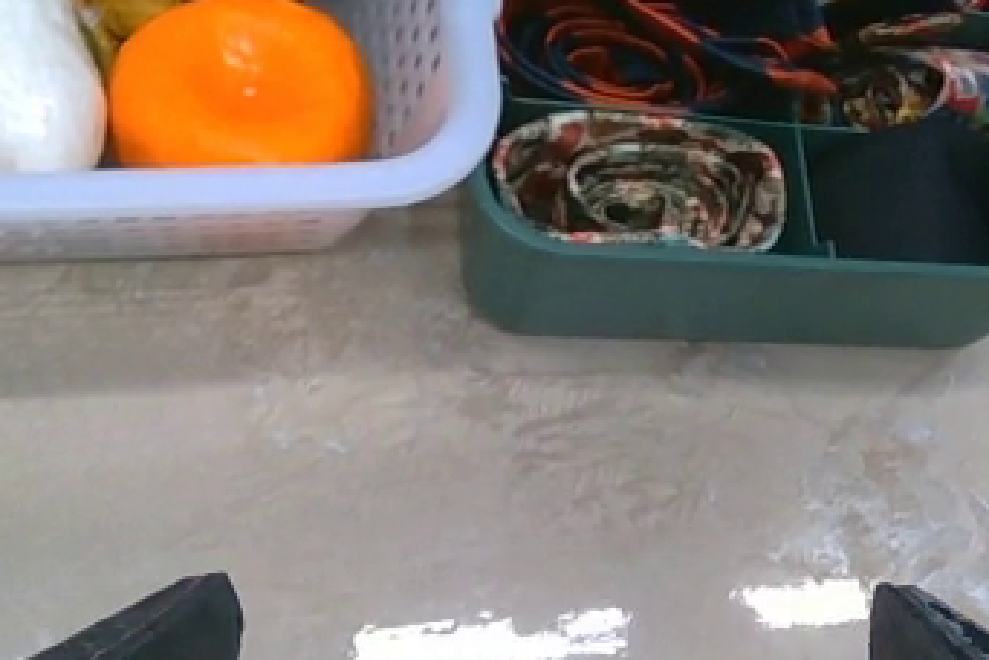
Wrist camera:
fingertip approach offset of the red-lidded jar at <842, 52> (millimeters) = Not in frame
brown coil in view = Yes
